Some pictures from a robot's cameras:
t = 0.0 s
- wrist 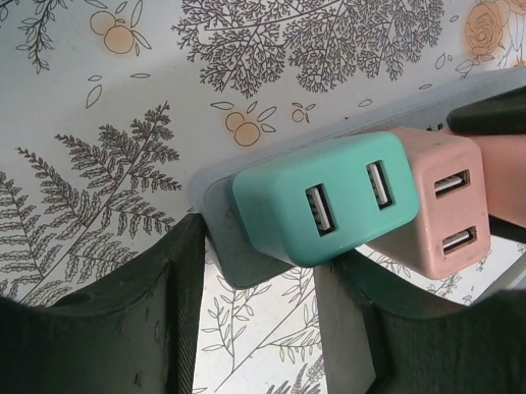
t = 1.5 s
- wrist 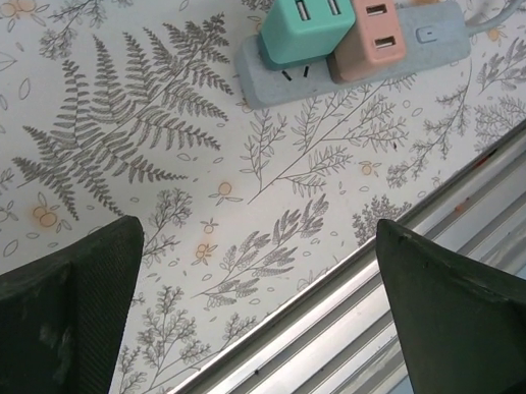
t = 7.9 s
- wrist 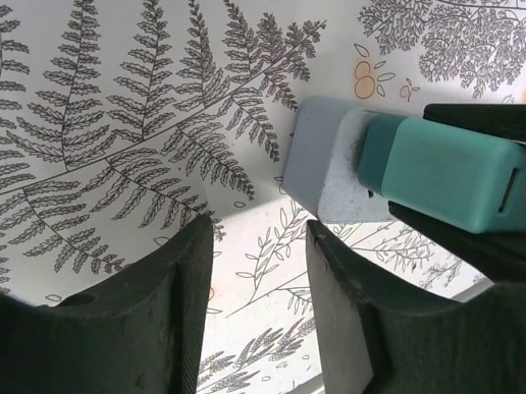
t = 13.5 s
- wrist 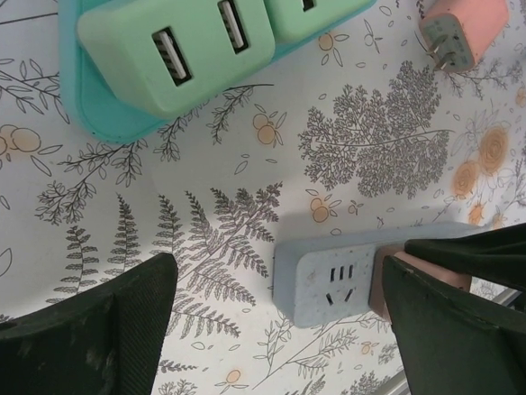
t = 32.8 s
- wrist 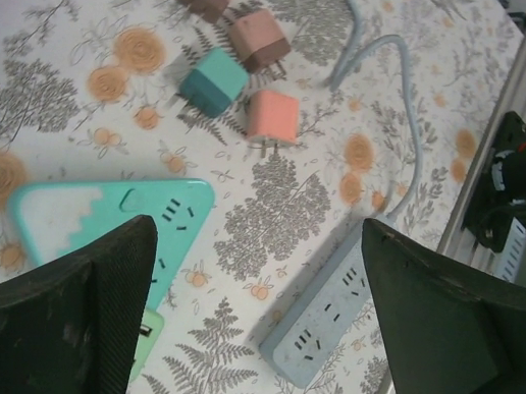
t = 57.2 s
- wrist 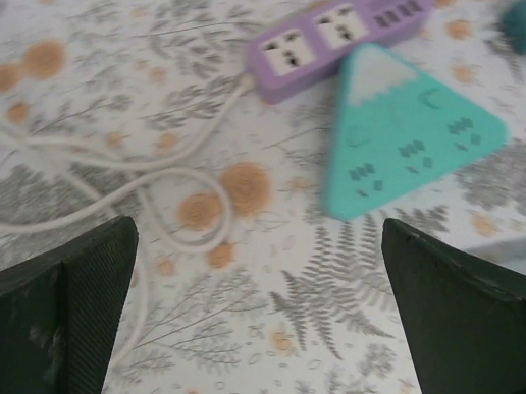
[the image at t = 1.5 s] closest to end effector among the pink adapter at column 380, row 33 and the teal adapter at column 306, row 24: teal adapter
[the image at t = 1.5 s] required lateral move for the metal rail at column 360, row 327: right
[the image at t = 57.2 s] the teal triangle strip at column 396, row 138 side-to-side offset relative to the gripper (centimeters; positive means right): +10.4
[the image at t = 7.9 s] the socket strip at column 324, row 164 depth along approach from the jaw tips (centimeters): 1.0
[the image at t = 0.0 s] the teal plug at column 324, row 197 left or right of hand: right
